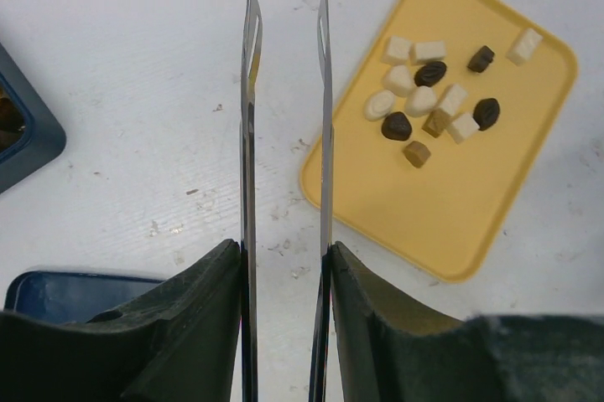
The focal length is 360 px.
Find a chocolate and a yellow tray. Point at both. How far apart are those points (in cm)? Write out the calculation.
Chocolate: at (430, 73), depth ≈ 38.9 cm
Yellow tray: at (430, 209), depth ≈ 39.8 cm
Gap across the image ≈ 14.7 cm
Depth gap = 39.8 - 38.9 = 0.9 cm
Distance = √(gap across the image² + depth gap²) = √(14.7² + 0.9²) = 14.7 cm
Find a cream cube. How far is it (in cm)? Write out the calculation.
Location: (396, 54)
Edges: (393, 65), (400, 37)
Span in pixels = √((400 - 393)² + (65 - 37)²) = 29 px
Actual span ≈ 2.9 cm
Depth = focal length × actual span / span in pixels = 360 × 2.9 / 29 = 36.0 cm
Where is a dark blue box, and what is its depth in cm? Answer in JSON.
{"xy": [40, 144], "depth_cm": 32.7}
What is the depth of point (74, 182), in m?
0.366
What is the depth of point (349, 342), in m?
0.089
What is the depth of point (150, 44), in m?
0.379
